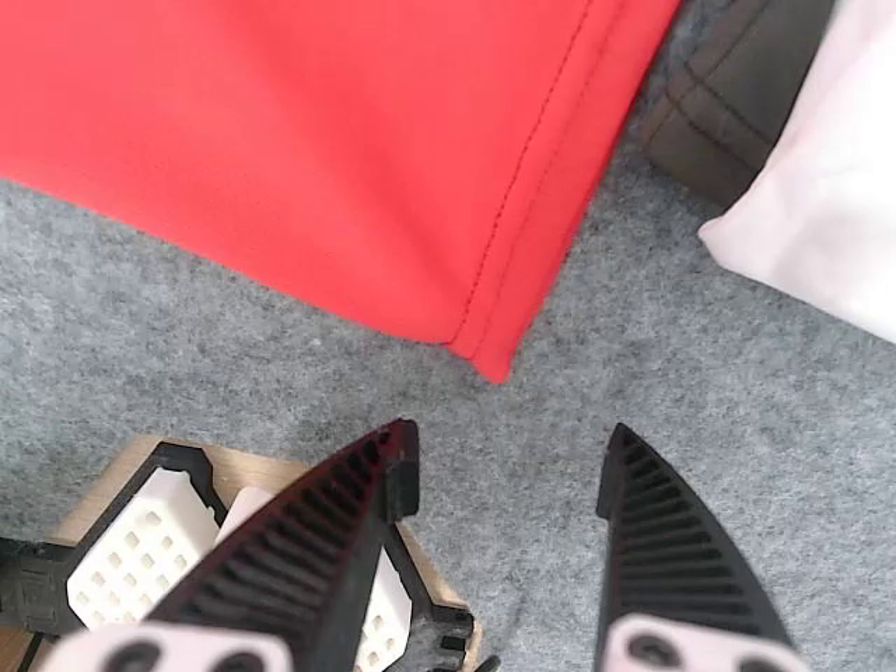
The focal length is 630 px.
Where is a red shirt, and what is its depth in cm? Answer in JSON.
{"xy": [350, 154], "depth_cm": 15.1}
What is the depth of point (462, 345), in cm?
17.2
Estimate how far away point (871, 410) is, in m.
0.183
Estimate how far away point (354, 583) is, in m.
0.097
